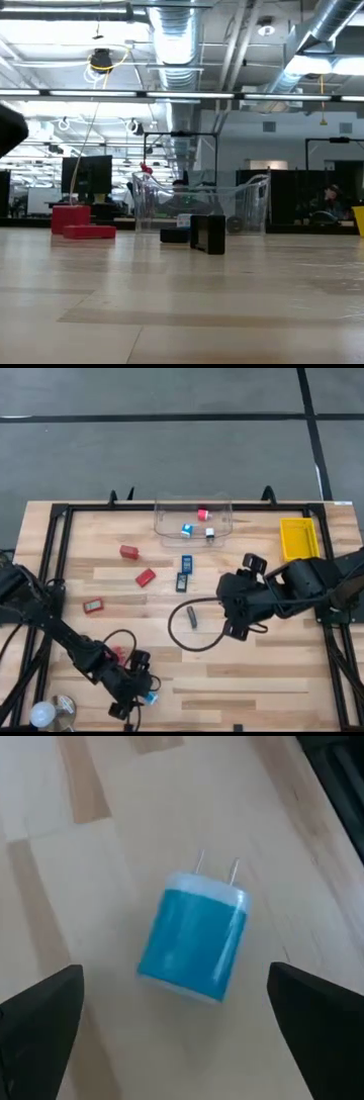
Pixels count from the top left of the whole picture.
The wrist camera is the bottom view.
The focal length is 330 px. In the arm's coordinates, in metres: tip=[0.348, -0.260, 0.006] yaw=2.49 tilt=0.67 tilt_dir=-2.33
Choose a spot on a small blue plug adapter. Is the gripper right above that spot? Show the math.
Small blue plug adapter: pixel (193, 941)
Spot straight below the gripper: (180, 978)
Error right in the picture ≈ 0.002 m
Error up in the picture ≈ 0.009 m
Picture right, in the arm's axes = (cos(yaw), sin(yaw)) = (cos(2.49), sin(2.49)) = (-0.795, 0.606)
Picture up, in the arm's axes = (-sin(yaw), cos(yaw)) = (-0.606, -0.795)
Move = error right × picture right + error up × picture up = 0.002 × (-0.795, 0.606) + 0.009 × (-0.606, -0.795) = (-0.007, -0.006) m
Target = tip + move = (0.348, -0.260) + (-0.007, -0.006) = (0.341, -0.266) m
Distance to move = √((-0.007)² + (-0.006)²) = 0.009 m
Lined up (within 0.02 m)? 0.009 < 0.02, so yes
